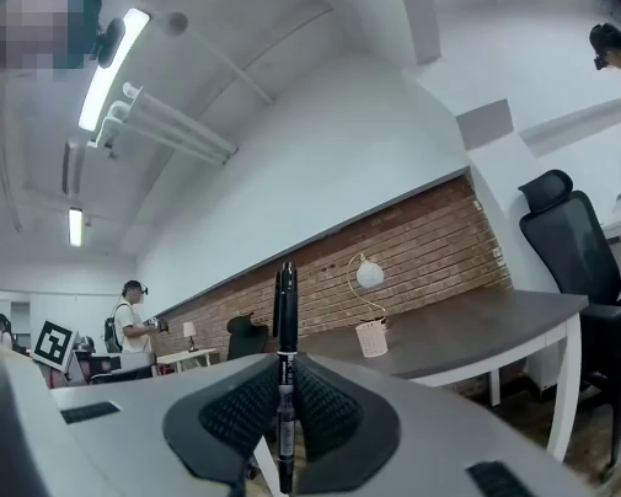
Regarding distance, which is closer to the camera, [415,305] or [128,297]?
[415,305]

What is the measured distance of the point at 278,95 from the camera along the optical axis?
1808 mm

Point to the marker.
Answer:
(285,372)

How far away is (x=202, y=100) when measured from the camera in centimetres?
157.0

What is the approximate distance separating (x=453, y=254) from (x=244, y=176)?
1929 mm

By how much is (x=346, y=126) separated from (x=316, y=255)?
105.2 cm

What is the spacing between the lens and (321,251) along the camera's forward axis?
4.689 ft

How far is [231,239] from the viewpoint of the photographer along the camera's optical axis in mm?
1760

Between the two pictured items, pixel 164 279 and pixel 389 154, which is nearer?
pixel 389 154

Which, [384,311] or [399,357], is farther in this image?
[384,311]

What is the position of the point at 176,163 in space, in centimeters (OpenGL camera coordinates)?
(-184.7, 125.0, -212.2)

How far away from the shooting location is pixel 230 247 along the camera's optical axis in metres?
1.747

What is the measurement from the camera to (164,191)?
8.021ft

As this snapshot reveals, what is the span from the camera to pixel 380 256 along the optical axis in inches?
48.11

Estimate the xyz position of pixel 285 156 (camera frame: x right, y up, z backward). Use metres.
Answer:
(-0.208, 0.828, -1.582)

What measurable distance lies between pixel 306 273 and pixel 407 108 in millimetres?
1463

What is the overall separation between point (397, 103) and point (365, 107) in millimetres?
247

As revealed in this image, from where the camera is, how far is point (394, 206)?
4.021ft
